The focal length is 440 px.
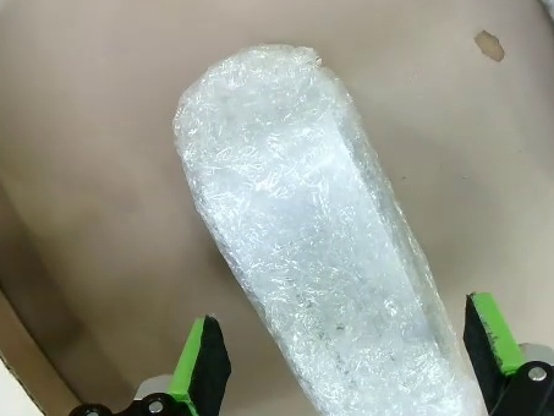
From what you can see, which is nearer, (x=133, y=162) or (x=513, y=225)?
(x=513, y=225)

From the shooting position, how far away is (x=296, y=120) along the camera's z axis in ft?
0.40

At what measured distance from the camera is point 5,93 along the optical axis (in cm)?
21.7

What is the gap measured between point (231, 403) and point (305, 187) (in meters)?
0.18

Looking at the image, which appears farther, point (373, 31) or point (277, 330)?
point (373, 31)

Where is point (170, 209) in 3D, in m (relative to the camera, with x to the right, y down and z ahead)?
(-0.054, 0.001, 0.220)

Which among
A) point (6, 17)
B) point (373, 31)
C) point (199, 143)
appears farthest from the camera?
point (6, 17)

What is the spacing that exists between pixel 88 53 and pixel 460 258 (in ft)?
0.70

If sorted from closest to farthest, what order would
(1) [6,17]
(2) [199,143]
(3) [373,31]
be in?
1. (2) [199,143]
2. (3) [373,31]
3. (1) [6,17]

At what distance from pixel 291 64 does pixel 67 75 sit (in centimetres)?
14.2

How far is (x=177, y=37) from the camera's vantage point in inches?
7.62

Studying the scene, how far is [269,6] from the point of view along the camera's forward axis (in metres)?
0.18

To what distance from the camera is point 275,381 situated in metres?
0.24

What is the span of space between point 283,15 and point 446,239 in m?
0.13

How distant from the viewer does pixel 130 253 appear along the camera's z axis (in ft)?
0.76

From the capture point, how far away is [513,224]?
19.3 cm

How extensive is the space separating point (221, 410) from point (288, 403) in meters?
0.04

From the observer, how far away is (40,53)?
0.21 m

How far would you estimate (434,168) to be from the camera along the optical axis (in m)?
0.19

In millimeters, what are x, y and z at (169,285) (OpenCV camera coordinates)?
(-59, 42, 233)

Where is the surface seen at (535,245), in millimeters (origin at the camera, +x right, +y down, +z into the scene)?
(128, 20, 194)

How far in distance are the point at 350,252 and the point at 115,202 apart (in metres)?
0.14

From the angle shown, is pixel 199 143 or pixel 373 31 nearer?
pixel 199 143
